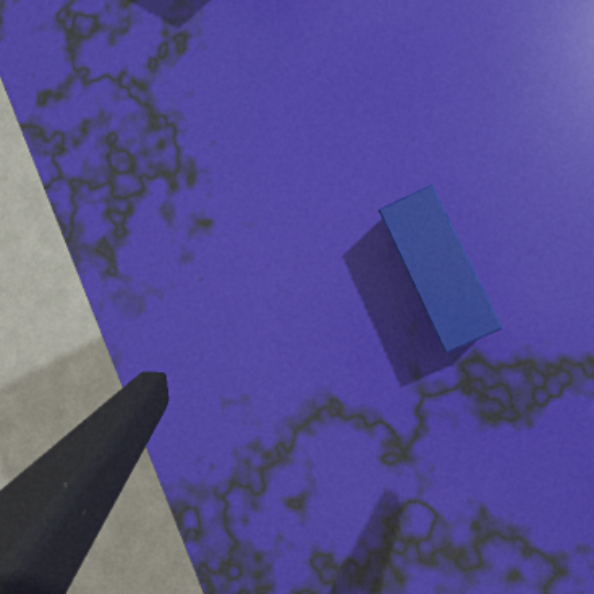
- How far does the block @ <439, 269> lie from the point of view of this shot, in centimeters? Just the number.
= 18
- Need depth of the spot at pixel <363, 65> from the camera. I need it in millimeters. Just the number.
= 203
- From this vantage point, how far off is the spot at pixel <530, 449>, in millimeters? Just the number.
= 190
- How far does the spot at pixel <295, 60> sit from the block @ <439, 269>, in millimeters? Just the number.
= 117
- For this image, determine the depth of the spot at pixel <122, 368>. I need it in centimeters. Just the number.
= 23
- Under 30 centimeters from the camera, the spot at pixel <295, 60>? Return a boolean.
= True
